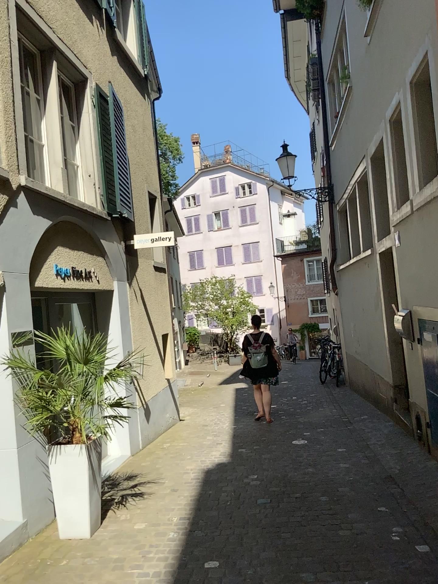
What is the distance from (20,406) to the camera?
3781 mm

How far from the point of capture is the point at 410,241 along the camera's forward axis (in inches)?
183

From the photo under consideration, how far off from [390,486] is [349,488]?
35 cm

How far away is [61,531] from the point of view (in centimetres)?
370

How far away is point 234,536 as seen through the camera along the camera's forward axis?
3414 millimetres

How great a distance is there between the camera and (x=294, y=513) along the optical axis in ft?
12.3

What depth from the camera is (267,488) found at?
436 cm

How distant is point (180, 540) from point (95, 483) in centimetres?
81

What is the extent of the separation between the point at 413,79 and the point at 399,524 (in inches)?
143

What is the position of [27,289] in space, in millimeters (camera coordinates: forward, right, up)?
(3955, -1567, 5)

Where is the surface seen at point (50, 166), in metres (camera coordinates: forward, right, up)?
(4.64, -1.62, 1.18)

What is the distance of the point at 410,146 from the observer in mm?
4441

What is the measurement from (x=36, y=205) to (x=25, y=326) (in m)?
1.10

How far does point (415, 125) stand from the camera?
4.29 meters

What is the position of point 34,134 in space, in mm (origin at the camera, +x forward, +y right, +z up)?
(4375, -1672, 1402)

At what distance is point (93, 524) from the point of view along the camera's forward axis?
3676 millimetres
